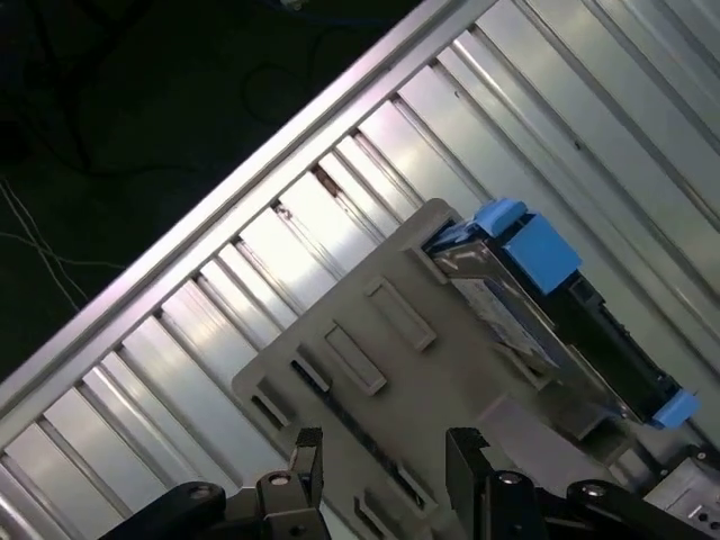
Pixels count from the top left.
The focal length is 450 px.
[request] Please report the distance between the lens and the disk at pixel (506, 305).
A. 9.8cm B. 21.3cm
[reply] B.
[request] The tray at pixel (371, 339) — depth?
A. 32.1cm B. 144.7cm C. 15.1cm D. 68.1cm
[reply] A.
[request] The surface at (68, 125) and the surface at (399, 456): which of them is farther from the lens?
A. the surface at (399, 456) B. the surface at (68, 125)
[reply] B.
